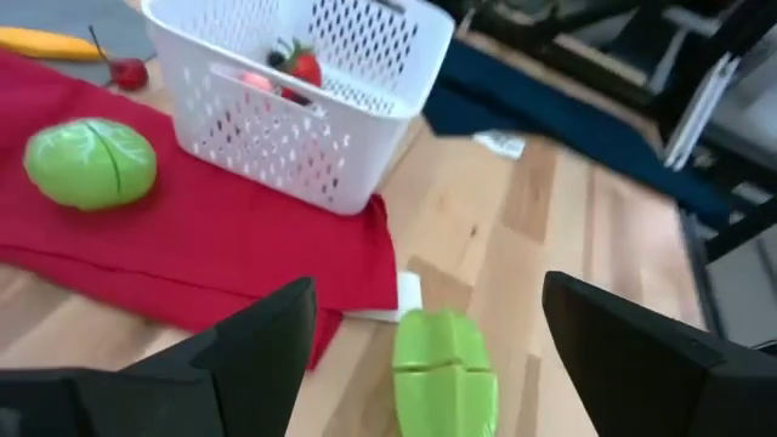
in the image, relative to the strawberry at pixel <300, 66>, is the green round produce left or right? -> Left
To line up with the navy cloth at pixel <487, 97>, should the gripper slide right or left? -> Right
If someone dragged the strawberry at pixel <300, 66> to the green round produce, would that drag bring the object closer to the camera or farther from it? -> Closer
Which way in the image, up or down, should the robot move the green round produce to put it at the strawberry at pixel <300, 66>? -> Up
